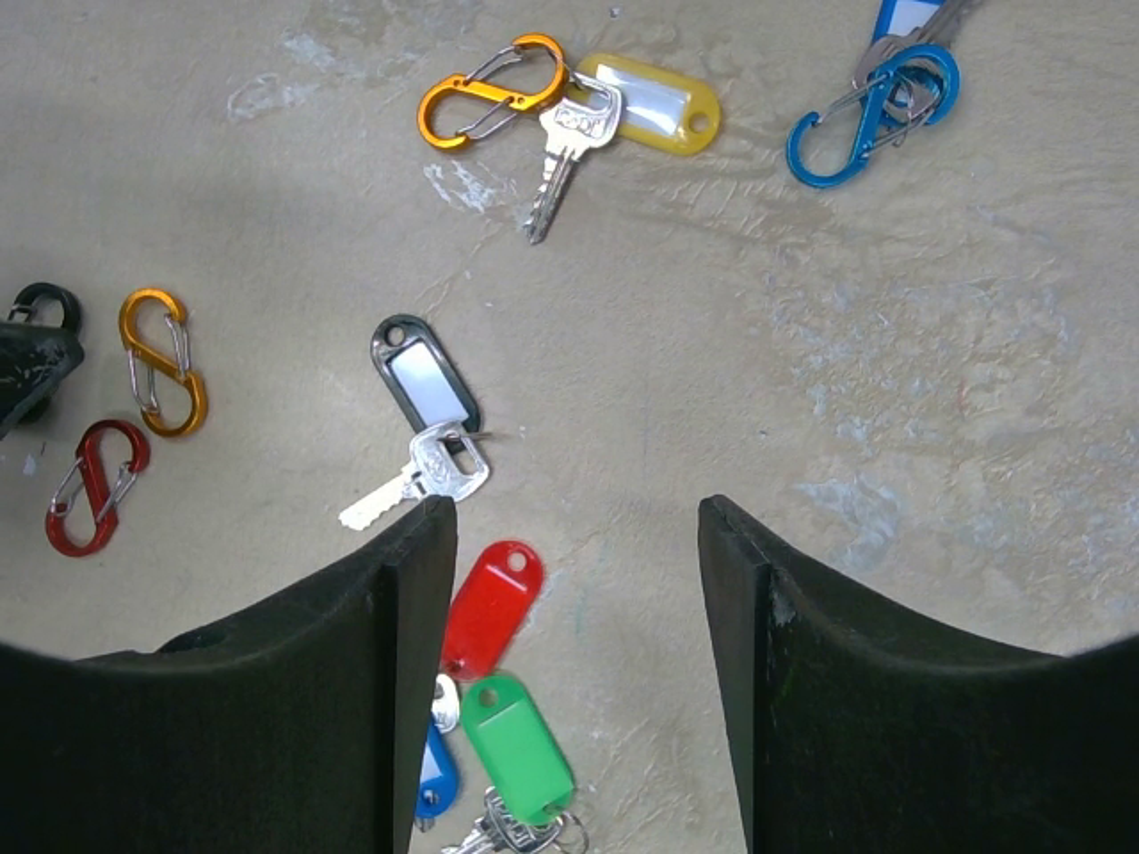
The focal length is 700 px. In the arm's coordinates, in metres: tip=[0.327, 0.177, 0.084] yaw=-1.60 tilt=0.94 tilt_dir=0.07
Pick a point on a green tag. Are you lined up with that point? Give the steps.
Green tag: pixel (511, 739)
Spot straight below the gripper: (609, 496)
Offset right in the picture ≈ -0.031 m
Offset up in the picture ≈ -0.076 m
Picture right, in the arm's axes = (cos(yaw), sin(yaw)) = (cos(-1.60), sin(-1.60)) = (-0.029, -1.000)
Picture up, in the arm's axes = (-sin(yaw), cos(yaw)) = (1.000, -0.029)
Move = offset right × picture right + offset up × picture up = -0.031 × (-0.029, -1.000) + (-0.076) × (1.000, -0.029) = (-0.075, 0.033) m
Target = tip + move = (0.327, 0.177) + (-0.075, 0.033) = (0.252, 0.210) m
Distance to move = √((-0.075)² + 0.033²) = 0.082 m
Lined up (within 0.02 m)? 0.082 ≥ 0.02, so no
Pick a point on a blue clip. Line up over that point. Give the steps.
Blue clip: pixel (922, 57)
Spot straight below the gripper: (609, 496)
Offset right in the picture ≈ 0.092 m
Offset up in the picture ≈ 0.126 m
Picture right, in the arm's axes = (cos(yaw), sin(yaw)) = (cos(-1.60), sin(-1.60)) = (-0.029, -1.000)
Picture up, in the arm's axes = (-sin(yaw), cos(yaw)) = (1.000, -0.029)
Move = offset right × picture right + offset up × picture up = 0.092 × (-0.029, -1.000) + 0.126 × (1.000, -0.029) = (0.123, -0.096) m
Target = tip + move = (0.327, 0.177) + (0.123, -0.096) = (0.450, 0.081) m
Distance to move = √(0.123² + (-0.096)²) = 0.156 m
Already lined up (within 0.02 m)? 0.156 ≥ 0.02, so no
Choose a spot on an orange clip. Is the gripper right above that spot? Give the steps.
Orange clip: pixel (139, 351)
Spot straight below the gripper: (609, 496)
Offset right in the picture ≈ -0.159 m
Offset up in the picture ≈ 0.049 m
Picture right, in the arm's axes = (cos(yaw), sin(yaw)) = (cos(-1.60), sin(-1.60)) = (-0.029, -1.000)
Picture up, in the arm's axes = (-sin(yaw), cos(yaw)) = (1.000, -0.029)
Move = offset right × picture right + offset up × picture up = -0.159 × (-0.029, -1.000) + 0.049 × (1.000, -0.029) = (0.054, 0.158) m
Target = tip + move = (0.327, 0.177) + (0.054, 0.158) = (0.381, 0.335) m
Distance to move = √(0.054² + 0.158²) = 0.167 m
Lined up (within 0.02 m)? 0.167 ≥ 0.02, so no
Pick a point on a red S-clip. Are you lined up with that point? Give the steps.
Red S-clip: pixel (104, 497)
Spot straight below the gripper: (609, 496)
Offset right in the picture ≈ -0.174 m
Offset up in the picture ≈ -0.001 m
Picture right, in the arm's axes = (cos(yaw), sin(yaw)) = (cos(-1.60), sin(-1.60)) = (-0.029, -1.000)
Picture up, in the arm's axes = (-sin(yaw), cos(yaw)) = (1.000, -0.029)
Move = offset right × picture right + offset up × picture up = -0.174 × (-0.029, -1.000) + (-0.001) × (1.000, -0.029) = (0.004, 0.174) m
Target = tip + move = (0.327, 0.177) + (0.004, 0.174) = (0.331, 0.351) m
Distance to move = √(0.004² + 0.174²) = 0.174 m
Lined up (within 0.02 m)? 0.174 ≥ 0.02, so no
